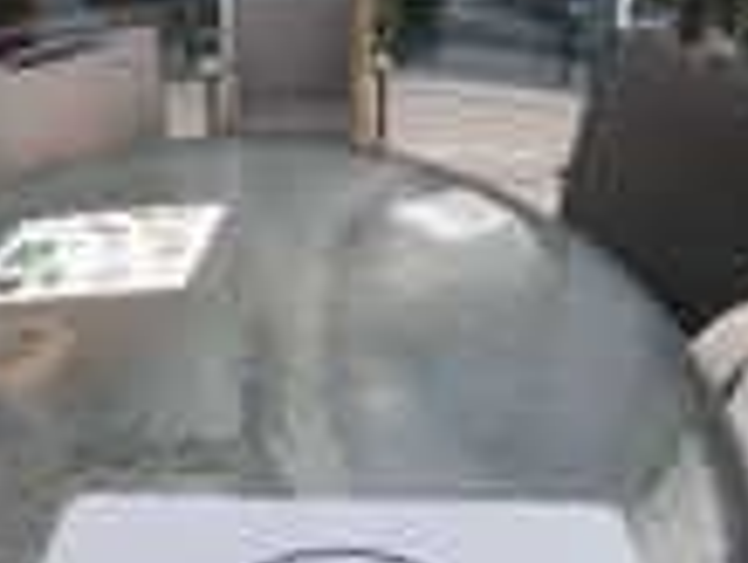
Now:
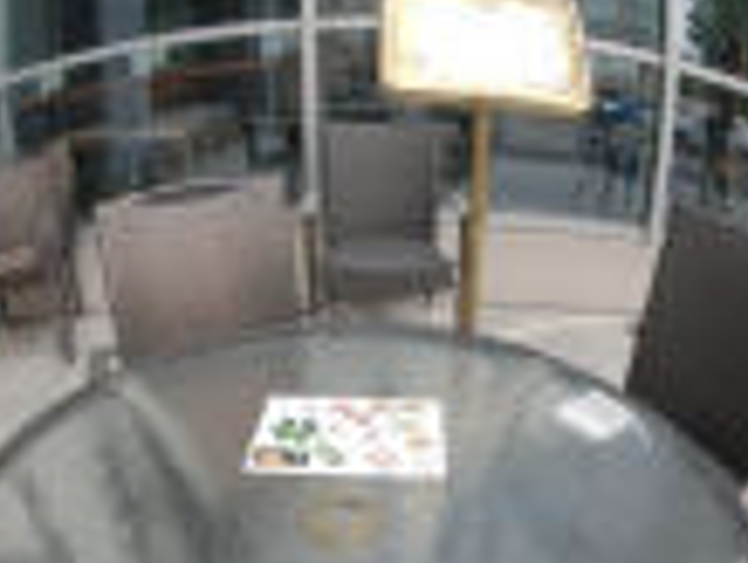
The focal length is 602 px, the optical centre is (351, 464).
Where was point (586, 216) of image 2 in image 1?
[536, 89]
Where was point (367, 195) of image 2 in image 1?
[284, 60]
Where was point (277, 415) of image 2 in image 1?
[19, 241]
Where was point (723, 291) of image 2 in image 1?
[670, 125]
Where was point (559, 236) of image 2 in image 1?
[502, 106]
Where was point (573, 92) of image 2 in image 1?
out of view
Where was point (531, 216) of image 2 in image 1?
[472, 84]
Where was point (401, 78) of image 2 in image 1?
out of view
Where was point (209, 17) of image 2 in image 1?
out of view
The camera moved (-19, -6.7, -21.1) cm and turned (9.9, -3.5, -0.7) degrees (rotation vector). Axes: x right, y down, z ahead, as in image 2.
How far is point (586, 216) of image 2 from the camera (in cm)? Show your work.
Same point in image 1: (536, 89)
Lens distortion: too large to triangulate
Depth by eye ≈ 284.1 cm
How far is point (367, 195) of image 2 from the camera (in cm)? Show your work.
Same point in image 1: (284, 60)
Lens distortion: too large to triangulate
Depth by eye ≈ 245.4 cm
